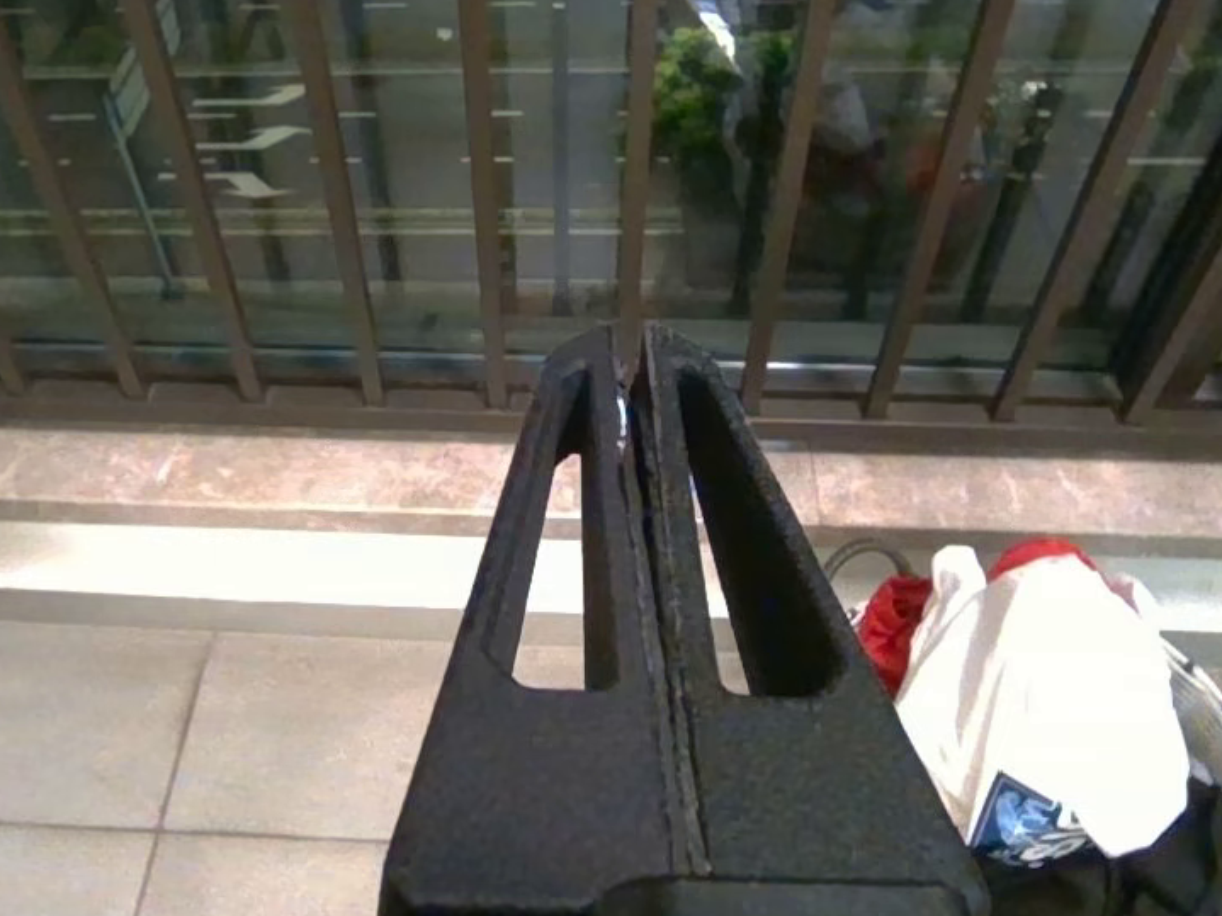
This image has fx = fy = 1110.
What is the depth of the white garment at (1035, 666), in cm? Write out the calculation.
Real span ≈ 20.6 cm
Endpoints: (1026, 563), (1054, 855)
Span in the image = √((1054 - 1026)² + (855 - 563)²) = 293 px
Depth = focal length · real span / span in the image = 1110 · 20.6 / 293 = 78.0 cm
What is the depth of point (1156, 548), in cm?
109.2
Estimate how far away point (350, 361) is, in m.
1.142
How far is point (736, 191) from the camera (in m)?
0.952
